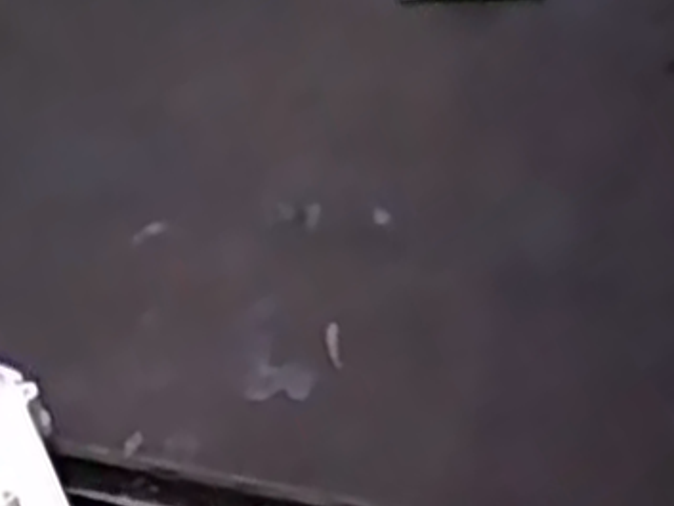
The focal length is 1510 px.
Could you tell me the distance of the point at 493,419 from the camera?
13.94 inches

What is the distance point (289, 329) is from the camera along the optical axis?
1.193 feet

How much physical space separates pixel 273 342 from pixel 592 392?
76mm

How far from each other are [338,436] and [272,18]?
5.71 inches

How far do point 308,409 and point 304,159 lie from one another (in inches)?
3.09

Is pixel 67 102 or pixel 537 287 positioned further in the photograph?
pixel 67 102

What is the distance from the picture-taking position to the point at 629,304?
0.37 meters

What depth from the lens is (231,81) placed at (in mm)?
421

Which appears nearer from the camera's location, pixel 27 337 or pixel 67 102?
pixel 27 337

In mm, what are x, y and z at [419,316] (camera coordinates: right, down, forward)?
(20, 15, 369)

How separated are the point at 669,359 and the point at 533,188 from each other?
2.32 inches

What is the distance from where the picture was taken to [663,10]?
0.44 meters

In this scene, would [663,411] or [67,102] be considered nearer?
[663,411]

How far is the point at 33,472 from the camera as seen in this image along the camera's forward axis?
31.5cm

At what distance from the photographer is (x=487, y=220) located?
0.39 meters

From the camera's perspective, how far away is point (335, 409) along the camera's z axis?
1.154 feet

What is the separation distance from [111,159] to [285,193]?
1.92 inches

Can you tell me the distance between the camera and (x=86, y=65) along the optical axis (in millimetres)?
425

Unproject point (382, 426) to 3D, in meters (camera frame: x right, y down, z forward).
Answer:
(0.010, 0.040, 0.350)

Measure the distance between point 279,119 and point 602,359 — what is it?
109 mm

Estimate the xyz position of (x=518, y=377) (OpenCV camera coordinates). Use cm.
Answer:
(4.3, 2.9, 36.2)
